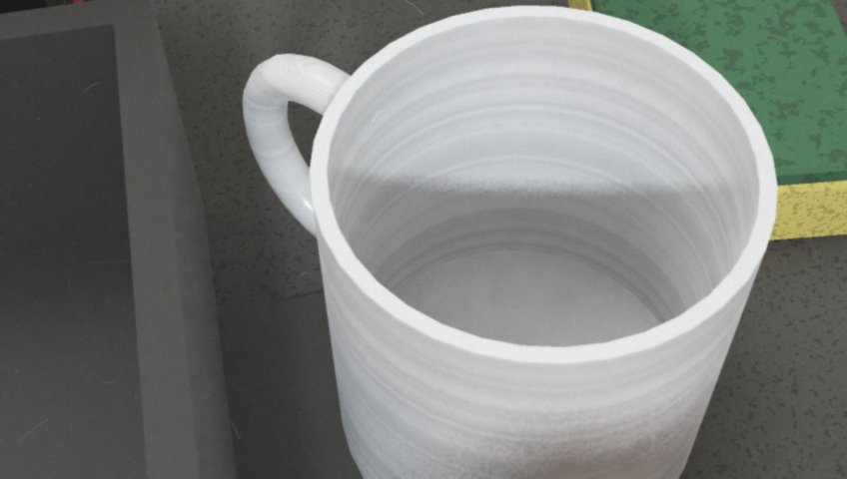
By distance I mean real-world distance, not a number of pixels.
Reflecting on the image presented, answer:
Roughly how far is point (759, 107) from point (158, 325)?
0.17m

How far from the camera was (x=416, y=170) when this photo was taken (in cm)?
26.5

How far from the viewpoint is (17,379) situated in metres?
0.28

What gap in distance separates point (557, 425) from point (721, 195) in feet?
0.20

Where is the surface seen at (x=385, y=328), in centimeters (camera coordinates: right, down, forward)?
(-0.7, 1.5, 20.3)

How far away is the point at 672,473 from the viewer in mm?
254

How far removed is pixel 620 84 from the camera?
0.812 feet

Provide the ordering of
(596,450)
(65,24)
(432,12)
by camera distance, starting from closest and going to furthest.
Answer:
(596,450) < (65,24) < (432,12)

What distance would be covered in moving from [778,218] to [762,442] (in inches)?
2.33

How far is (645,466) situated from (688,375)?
3.1 centimetres

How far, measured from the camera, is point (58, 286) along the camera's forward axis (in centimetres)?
30.1

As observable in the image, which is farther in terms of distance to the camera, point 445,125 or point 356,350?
point 445,125

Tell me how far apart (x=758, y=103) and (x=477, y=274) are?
8.3cm

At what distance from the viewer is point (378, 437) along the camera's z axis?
0.790ft

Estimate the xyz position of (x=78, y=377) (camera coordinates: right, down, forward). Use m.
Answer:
(-0.083, 0.033, 0.285)

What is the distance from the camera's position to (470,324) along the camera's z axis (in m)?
0.29

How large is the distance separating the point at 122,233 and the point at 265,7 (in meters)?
0.10

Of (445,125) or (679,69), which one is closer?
(679,69)

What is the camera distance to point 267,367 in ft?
0.94

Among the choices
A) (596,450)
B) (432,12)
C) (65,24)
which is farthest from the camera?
(432,12)

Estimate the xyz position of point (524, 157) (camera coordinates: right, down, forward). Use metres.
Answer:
(0.023, -0.019, 0.274)

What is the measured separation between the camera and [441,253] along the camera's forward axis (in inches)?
11.69
